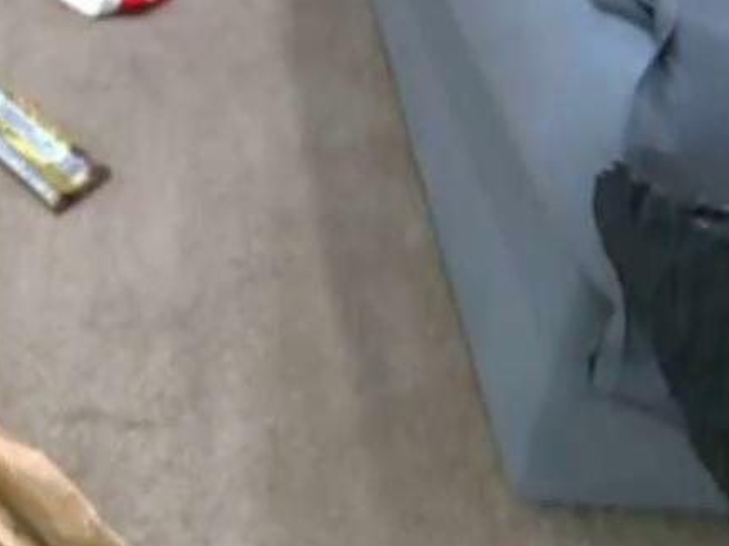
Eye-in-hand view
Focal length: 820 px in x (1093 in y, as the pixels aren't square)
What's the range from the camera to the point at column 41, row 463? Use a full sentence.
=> The point at column 41, row 463 has a depth from the camera of 52.9 centimetres.
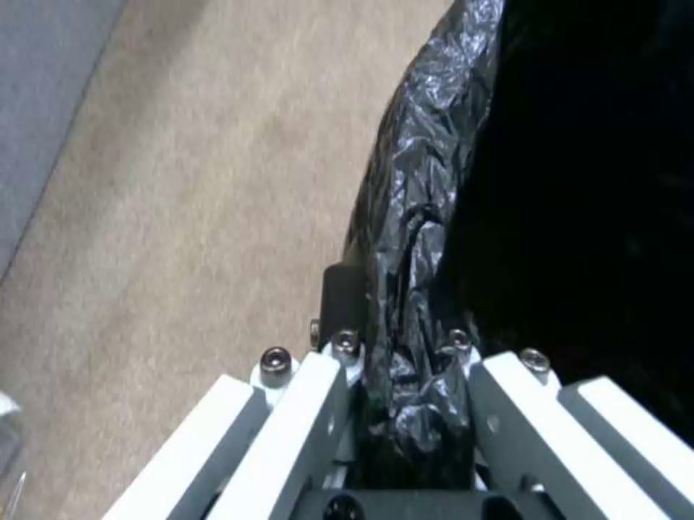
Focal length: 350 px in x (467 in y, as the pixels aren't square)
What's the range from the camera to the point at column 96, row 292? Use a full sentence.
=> The point at column 96, row 292 has a depth from the camera of 35.4 centimetres.
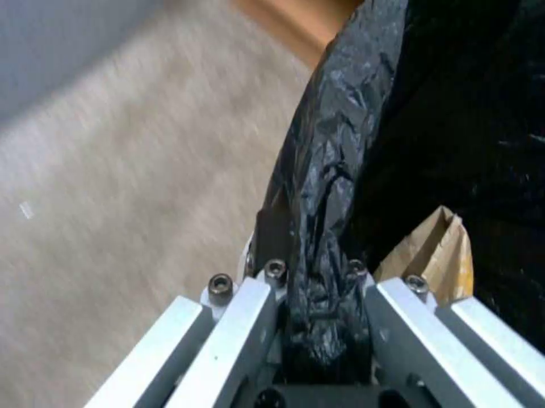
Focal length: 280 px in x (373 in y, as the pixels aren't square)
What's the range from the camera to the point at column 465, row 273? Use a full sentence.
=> The point at column 465, row 273 has a depth from the camera of 18.9 centimetres.
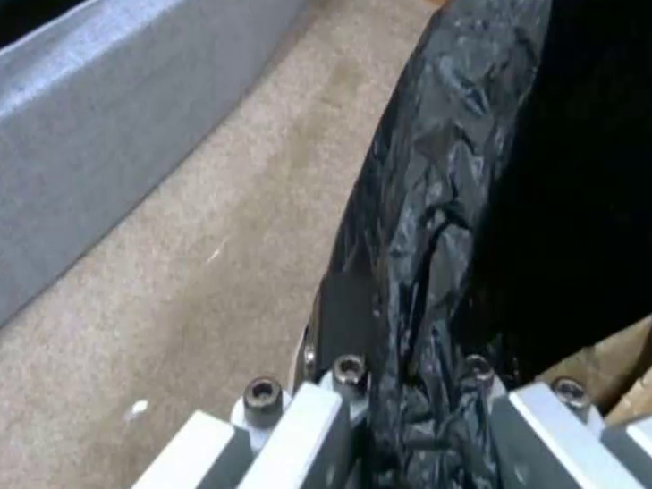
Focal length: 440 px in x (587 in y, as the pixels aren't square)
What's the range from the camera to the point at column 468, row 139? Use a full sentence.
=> The point at column 468, row 139 has a depth from the camera of 10.9 centimetres.
